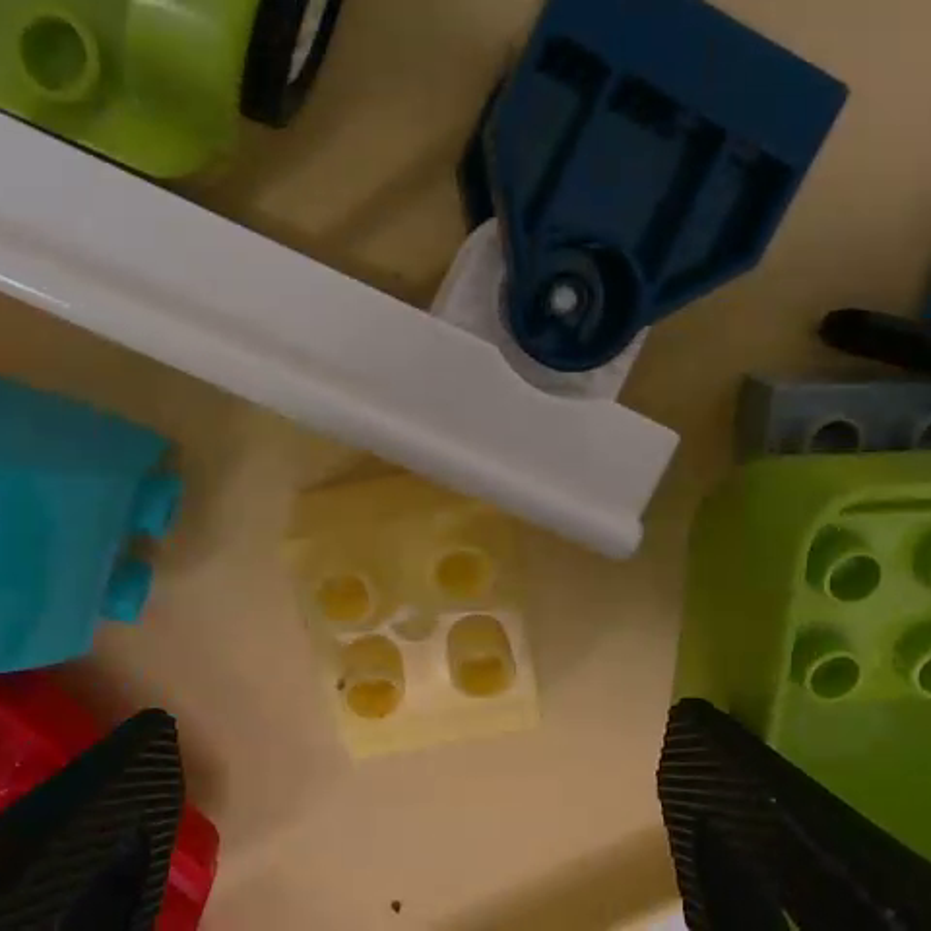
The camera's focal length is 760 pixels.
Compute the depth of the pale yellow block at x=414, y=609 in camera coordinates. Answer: In this image, the depth of the pale yellow block at x=414, y=609 is roughly 11.7 cm.
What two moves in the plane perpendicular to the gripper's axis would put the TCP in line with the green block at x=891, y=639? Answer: For the TCP to aim directly at the green block at x=891, y=639, the required in-plane correction is 5.5 cm to the right and 1.6 cm up.
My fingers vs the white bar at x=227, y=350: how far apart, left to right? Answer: The side offset from the fingertips to the white bar works out to 2.0 cm to the left.
